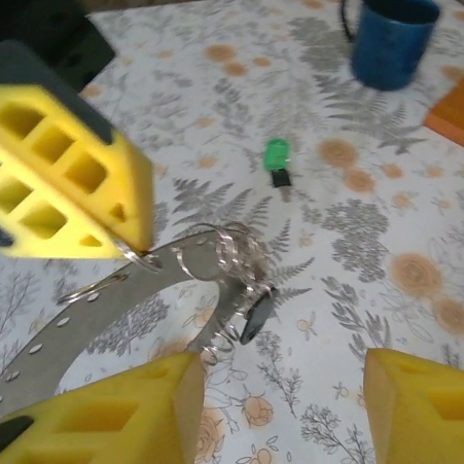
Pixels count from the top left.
**Question:** Before grasping the blue mug at x=387, y=22, should you move the gripper right? Yes or no?
**Answer:** yes

**Question:** Report the distance the blue mug at x=387, y=22 lies ahead of the fingertips along the gripper's heading. Give it in centimetres.
**Answer:** Still 38.9 centimeters.

**Question:** Vertically, in the tool's frame, how far is it from the tool tip's line to the blue mug at x=387, y=22? Give it in centimetres.
**Answer:** That's 8.0 centimeters up, gripper frame.

